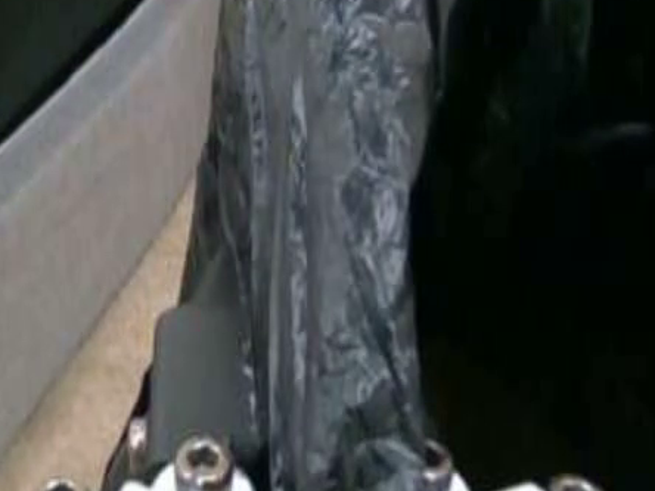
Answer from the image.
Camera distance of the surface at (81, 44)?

64.4 cm.

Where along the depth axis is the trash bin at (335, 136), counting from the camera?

10.5 cm.

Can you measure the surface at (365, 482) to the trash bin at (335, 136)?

3.7 cm.

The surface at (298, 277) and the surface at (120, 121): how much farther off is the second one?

58.9 cm.

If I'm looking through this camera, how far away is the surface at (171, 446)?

9.6 cm.

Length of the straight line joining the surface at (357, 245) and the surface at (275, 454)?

2.4 cm.

